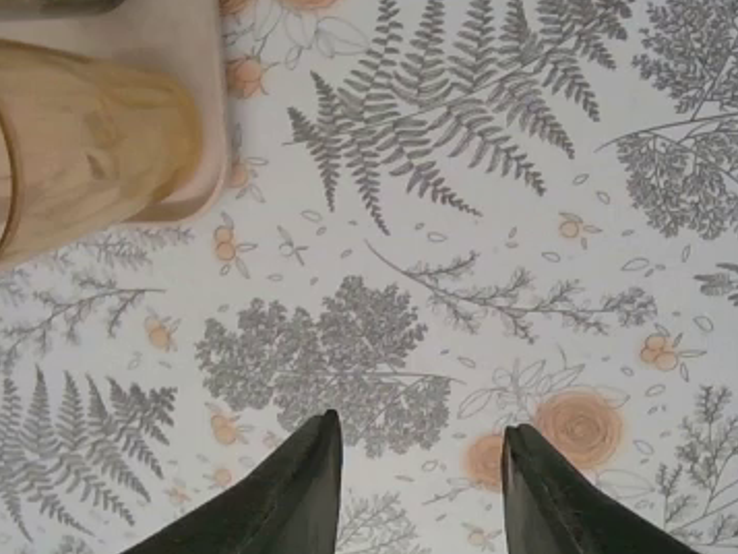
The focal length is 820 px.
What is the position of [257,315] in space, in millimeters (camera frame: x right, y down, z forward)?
(-54, 19, 401)

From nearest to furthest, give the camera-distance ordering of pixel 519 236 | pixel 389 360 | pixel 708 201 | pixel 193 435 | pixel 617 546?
1. pixel 617 546
2. pixel 708 201
3. pixel 519 236
4. pixel 389 360
5. pixel 193 435

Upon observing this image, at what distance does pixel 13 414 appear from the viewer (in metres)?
0.460

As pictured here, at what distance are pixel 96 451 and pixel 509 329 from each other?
23.9 centimetres

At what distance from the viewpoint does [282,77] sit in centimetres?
37.2

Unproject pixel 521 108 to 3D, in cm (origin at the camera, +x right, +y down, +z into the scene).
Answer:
(6.5, -7.0, 34.3)

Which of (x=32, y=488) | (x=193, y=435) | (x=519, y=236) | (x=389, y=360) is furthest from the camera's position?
(x=32, y=488)

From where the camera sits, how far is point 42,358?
44.6 cm

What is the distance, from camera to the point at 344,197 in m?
0.375

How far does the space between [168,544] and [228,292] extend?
31.9cm

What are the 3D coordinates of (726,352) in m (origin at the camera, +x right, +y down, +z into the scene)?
(0.154, 0.032, 0.337)

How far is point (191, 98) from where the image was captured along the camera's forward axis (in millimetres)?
382

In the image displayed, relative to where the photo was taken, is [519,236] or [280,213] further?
[280,213]

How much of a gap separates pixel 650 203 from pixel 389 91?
121mm

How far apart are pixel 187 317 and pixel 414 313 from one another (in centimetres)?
11.8

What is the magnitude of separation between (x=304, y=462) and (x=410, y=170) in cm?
25.9

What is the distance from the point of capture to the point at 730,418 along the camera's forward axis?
342 mm

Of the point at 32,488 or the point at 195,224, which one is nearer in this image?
the point at 195,224

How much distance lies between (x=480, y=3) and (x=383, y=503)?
23.8cm

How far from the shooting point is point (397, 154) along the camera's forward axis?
0.363 meters

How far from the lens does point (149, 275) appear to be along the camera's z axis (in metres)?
0.414

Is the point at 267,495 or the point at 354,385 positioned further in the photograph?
the point at 354,385

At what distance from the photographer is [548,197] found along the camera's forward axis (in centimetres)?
34.7
